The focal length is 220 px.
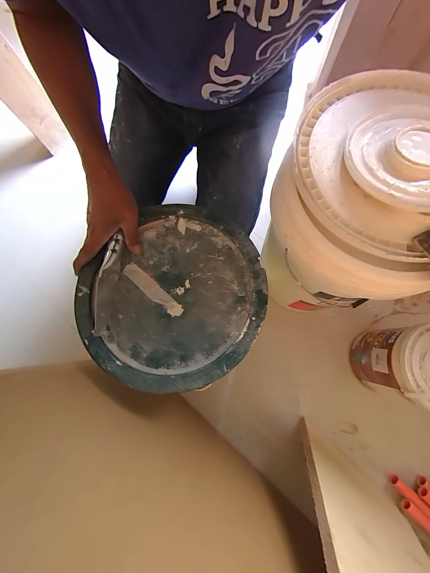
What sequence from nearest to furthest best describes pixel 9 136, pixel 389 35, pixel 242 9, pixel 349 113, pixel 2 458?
pixel 242 9 < pixel 2 458 < pixel 349 113 < pixel 389 35 < pixel 9 136

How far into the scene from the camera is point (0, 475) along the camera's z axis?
26.0 centimetres

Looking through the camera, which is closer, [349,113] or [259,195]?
[349,113]

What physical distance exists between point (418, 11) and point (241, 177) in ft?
1.567

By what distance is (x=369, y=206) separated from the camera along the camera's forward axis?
0.289 m

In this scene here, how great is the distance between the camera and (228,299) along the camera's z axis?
34.9 cm

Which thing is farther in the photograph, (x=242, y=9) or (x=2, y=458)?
(x=2, y=458)

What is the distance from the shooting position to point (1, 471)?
260 mm

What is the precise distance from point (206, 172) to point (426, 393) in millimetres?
648

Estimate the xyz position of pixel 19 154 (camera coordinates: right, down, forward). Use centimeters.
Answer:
(-97.4, -65.6, 108.3)

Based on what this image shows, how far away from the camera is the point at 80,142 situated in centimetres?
31.8

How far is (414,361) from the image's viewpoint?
1.363ft

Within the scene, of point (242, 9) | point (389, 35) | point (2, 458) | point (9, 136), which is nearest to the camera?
point (242, 9)

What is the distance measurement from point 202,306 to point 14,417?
279 millimetres

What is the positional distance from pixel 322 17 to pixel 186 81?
0.173 meters

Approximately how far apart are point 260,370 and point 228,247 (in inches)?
16.79

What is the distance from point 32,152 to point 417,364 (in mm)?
1761

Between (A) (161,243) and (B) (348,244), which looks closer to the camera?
(B) (348,244)

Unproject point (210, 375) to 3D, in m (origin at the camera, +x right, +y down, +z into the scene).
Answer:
(-0.007, 0.127, 0.309)

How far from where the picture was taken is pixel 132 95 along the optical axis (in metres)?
0.492

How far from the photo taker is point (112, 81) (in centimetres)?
52.8

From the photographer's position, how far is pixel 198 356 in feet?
1.077

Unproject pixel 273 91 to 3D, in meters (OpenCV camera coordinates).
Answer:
(0.126, -0.417, 0.465)
